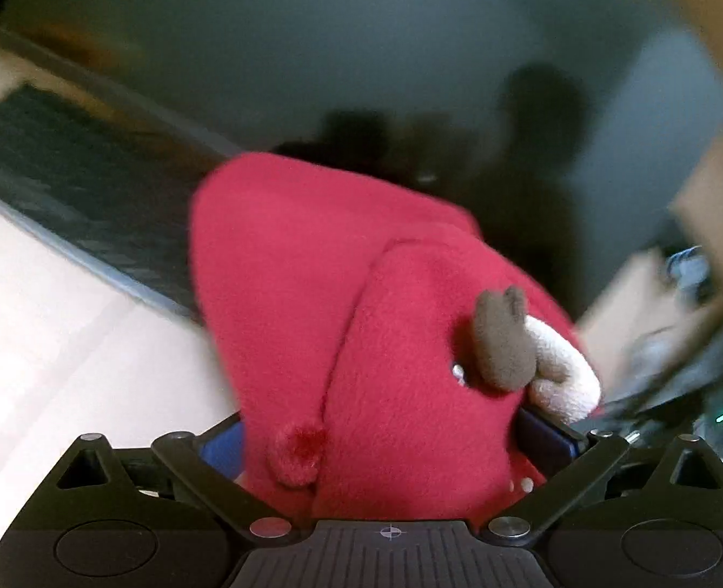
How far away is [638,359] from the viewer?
605 mm

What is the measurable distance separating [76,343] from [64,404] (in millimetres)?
47

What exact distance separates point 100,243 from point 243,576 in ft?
0.958

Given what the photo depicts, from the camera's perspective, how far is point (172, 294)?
0.274 metres

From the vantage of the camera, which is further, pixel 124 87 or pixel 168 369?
pixel 124 87

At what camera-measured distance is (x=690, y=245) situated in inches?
19.45

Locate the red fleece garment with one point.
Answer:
(335, 290)

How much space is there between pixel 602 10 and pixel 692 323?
0.611 meters

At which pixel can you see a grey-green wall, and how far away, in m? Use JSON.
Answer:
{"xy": [280, 36], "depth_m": 0.289}

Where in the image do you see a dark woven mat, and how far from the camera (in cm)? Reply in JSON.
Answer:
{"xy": [64, 171], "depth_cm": 25.8}

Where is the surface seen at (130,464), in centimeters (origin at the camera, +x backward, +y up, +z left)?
(-7.8, -4.0, 5.6)

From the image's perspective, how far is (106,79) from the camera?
0.300m

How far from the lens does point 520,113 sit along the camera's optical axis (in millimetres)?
300

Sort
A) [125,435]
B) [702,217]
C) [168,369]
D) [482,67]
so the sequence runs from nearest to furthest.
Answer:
[125,435], [168,369], [482,67], [702,217]

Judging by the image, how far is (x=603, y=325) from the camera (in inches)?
23.57

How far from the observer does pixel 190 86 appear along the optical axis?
12.01 inches

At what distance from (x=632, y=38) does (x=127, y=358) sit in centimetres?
50.3

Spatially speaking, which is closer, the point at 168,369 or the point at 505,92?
the point at 168,369

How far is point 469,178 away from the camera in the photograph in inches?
12.72

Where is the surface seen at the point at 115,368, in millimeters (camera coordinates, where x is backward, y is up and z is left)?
(-219, -45, 159)
